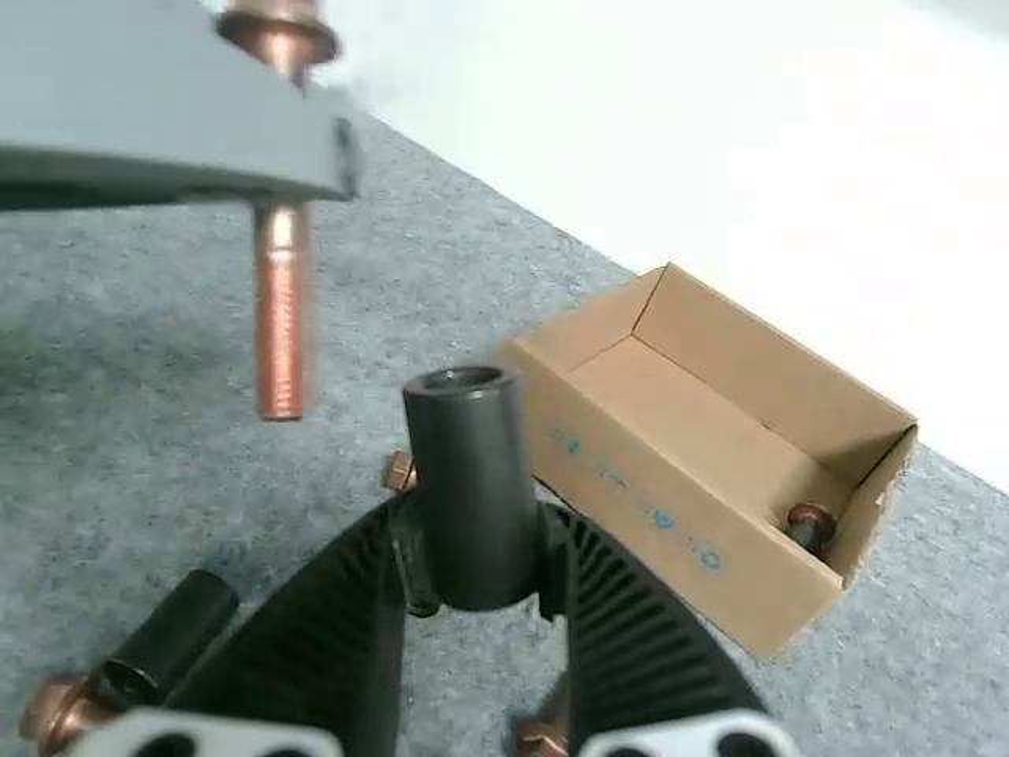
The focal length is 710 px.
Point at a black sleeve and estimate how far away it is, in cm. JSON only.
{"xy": [465, 467], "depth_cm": 10.2}
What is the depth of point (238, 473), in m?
0.259
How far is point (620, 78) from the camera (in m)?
0.458
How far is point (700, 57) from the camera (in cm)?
42.8
